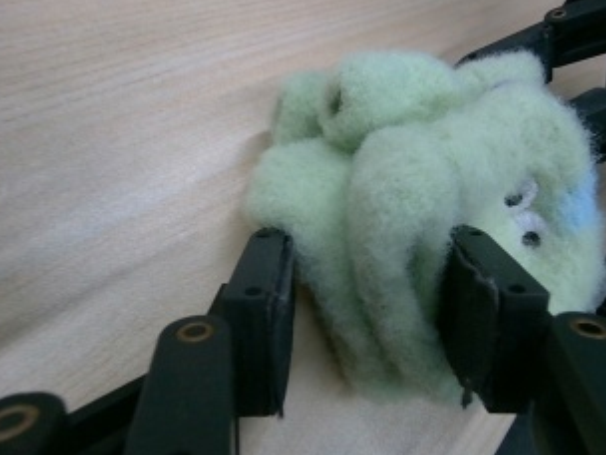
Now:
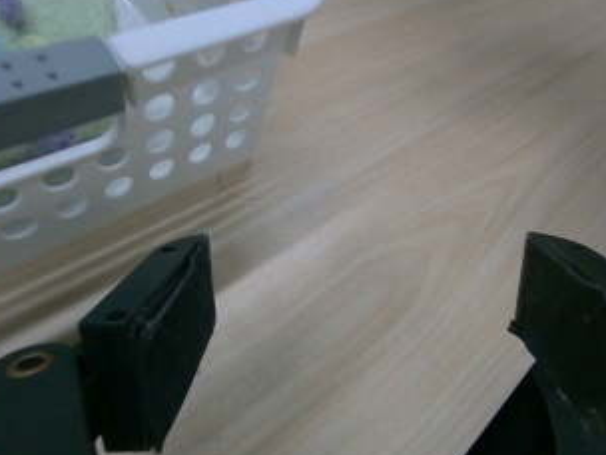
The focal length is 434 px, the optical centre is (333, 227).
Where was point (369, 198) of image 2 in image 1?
[202, 241]
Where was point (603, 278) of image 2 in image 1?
on the gripper
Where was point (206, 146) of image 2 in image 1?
out of view
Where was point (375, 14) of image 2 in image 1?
out of view
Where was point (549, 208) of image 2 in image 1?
hidden
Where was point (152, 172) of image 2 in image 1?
out of view
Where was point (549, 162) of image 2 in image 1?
hidden
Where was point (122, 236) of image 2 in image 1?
out of view
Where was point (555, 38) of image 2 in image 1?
[519, 6]
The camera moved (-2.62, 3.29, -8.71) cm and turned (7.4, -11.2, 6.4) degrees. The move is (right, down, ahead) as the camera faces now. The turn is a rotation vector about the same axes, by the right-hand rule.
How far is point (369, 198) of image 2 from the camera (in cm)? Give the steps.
Same point in image 1: (202, 241)
Lens distortion: small
Without the rotation = (202, 241) rotated by (-7.4, 11.2, -6.4) degrees = (295, 306)
Disparity in y = 306 - 198 = 108 px
Pixels from centre = 306 - 227 = 79 px
Depth = (focal length * move down - pixels from centre * move ahead) / disparity = (434 * 3.29 - 79 * (-8.71)) / 108 = (1427.86 - (-688.09)) / 108 = 2115.95 / 108 = 19.6 cm
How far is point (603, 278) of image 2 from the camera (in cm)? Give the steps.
Same point in image 1: it moves with the camera, so can't triangulate
Estimated depth: about 7.5 cm
